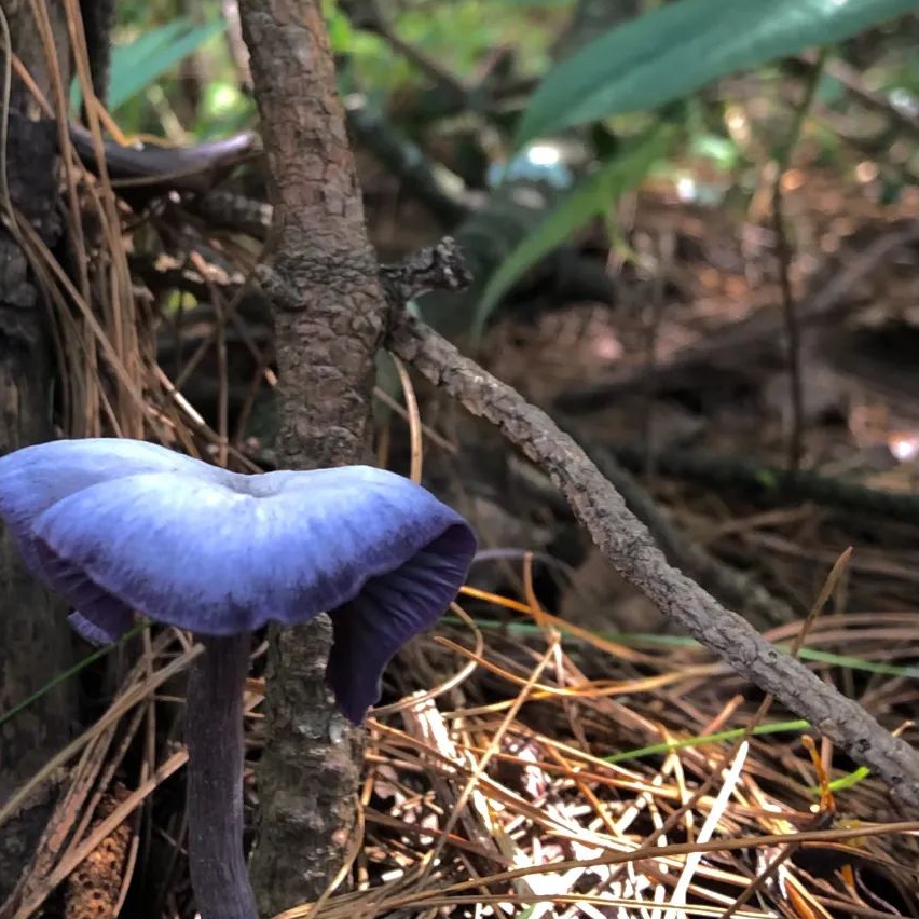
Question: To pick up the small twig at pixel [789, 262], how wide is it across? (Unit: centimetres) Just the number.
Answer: 0.3

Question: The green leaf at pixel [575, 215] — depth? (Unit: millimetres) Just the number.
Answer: 317

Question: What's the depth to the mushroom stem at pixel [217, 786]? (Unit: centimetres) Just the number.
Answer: 18.7

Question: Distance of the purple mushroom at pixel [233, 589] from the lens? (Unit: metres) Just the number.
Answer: 0.153

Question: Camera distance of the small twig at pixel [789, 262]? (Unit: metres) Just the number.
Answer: 0.362

